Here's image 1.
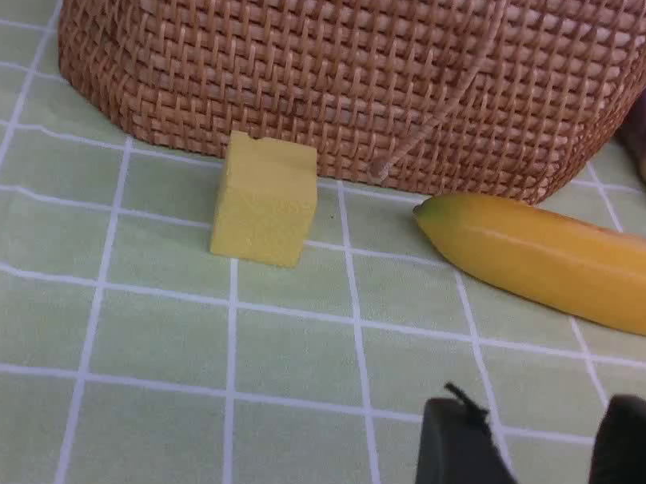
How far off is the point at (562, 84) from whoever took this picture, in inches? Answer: 11.7 inches
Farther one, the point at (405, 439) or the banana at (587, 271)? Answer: The banana at (587, 271)
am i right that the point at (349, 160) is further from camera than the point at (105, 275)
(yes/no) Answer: Yes
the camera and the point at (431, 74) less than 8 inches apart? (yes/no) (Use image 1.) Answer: No
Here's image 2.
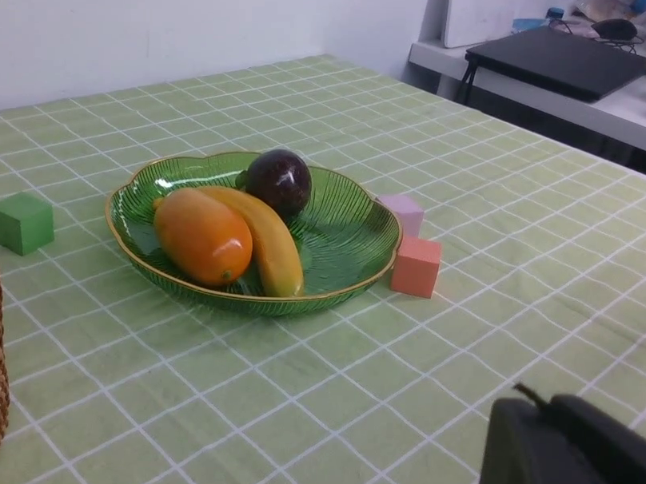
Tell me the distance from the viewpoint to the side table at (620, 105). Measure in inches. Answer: 44.2 inches
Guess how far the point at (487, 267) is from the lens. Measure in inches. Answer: 26.1 inches
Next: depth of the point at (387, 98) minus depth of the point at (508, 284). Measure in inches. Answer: 14.8 inches
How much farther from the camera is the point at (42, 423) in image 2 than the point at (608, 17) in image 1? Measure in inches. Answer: 5.8 inches
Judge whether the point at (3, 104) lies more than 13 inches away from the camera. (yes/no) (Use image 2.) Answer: Yes
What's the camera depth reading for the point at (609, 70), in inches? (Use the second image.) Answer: 47.8 inches
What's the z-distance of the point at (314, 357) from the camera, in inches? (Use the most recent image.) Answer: 20.7 inches
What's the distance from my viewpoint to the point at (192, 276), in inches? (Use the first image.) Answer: 10.3 inches
